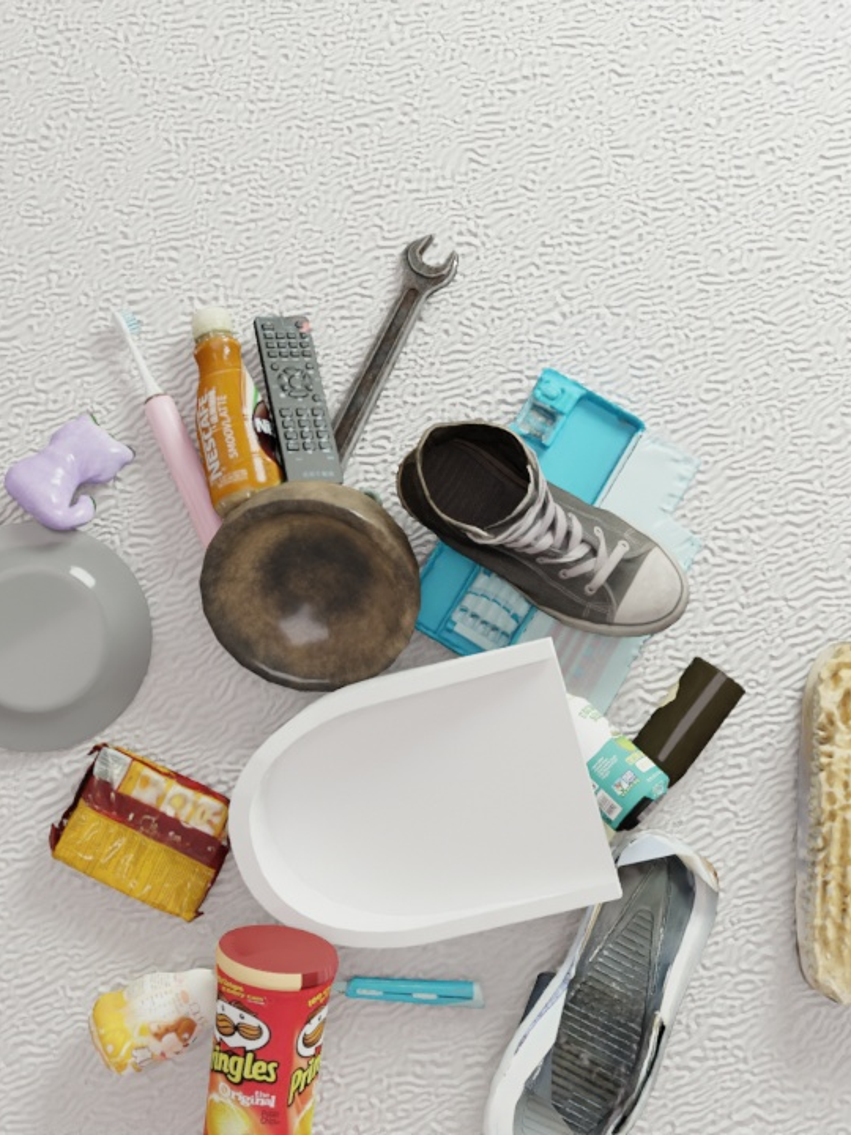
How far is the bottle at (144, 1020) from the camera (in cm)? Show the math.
Edges: (92, 1041), (215, 992)
Real size parallel to the image plane: about 9.8 cm
Size in the image = sqrt((215 - 92)^2 + (1041 - 992)^2) = 132 px
Focal length: about 1450 px
Depth = focal length * real size / size in the image = 1450 * 9.8 / 132 = 107.7 cm
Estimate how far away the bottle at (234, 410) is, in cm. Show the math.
Edges: (193, 316), (250, 495)
Real size parallel to the image plane: about 14.6 cm
Size in the image = sqrt((250 - 193)^2 + (495 - 316)^2) = 188 px
Depth = focal length * real size / size in the image = 1450 * 14.6 / 188 = 112.6 cm
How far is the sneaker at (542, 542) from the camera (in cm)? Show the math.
Edges: (419, 439), (666, 629)
Real size parallel to the image plane: about 22.3 cm
Size in the image = sqrt((666 - 419)^2 + (629 - 439)^2) = 312 px
Depth = focal length * real size / size in the image = 1450 * 22.3 / 312 = 103.6 cm
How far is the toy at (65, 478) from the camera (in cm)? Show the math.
Edges: (104, 430), (30, 516)
Real size parallel to the image plane: about 8.8 cm
Size in the image = sqrt((104 - 30)^2 + (516 - 430)^2) = 113 px
Depth = focal length * real size / size in the image = 1450 * 8.8 / 113 = 112.9 cm
